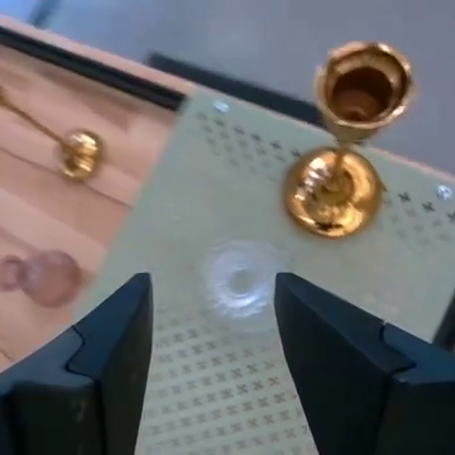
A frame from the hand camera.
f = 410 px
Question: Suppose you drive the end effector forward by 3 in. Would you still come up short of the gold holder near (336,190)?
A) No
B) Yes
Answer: B)

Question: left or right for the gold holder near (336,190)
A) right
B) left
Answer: A)

